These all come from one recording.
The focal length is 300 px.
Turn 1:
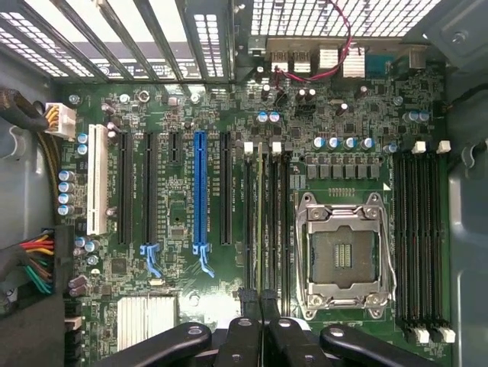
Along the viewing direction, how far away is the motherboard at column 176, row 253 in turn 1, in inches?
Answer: 9.6 in
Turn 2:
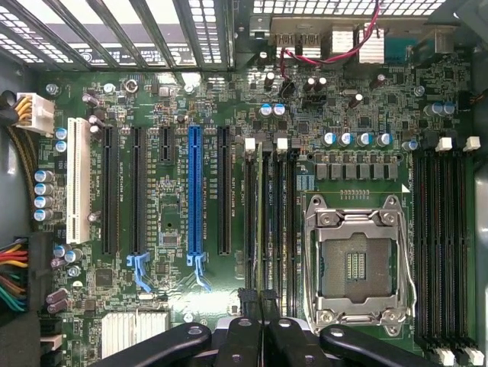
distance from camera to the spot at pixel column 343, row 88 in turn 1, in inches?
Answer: 9.7 in
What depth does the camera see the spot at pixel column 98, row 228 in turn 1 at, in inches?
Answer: 9.0 in
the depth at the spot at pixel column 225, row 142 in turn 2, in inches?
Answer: 8.6 in
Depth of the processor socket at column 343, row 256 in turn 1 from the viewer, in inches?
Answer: 9.6 in
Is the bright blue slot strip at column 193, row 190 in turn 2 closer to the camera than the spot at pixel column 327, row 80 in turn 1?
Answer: Yep
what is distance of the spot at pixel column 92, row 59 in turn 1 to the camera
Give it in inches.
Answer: 8.2 in
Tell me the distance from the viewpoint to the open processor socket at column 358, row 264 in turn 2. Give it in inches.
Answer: 8.6 in
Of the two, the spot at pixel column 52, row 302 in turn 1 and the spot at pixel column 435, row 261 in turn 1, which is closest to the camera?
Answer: The spot at pixel column 52, row 302 in turn 1
